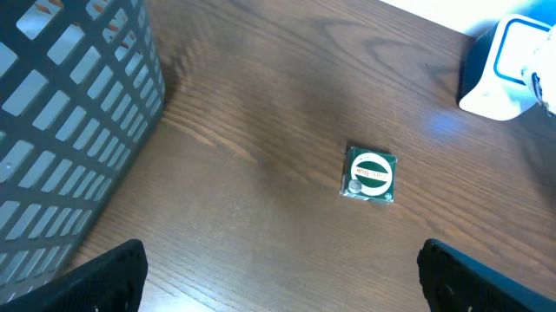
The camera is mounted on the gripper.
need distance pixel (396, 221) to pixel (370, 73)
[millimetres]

227

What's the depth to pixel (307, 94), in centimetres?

41.7

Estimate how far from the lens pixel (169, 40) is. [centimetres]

41.7

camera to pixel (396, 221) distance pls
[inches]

14.9

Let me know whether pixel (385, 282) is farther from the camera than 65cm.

No.

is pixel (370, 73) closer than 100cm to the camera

Yes.

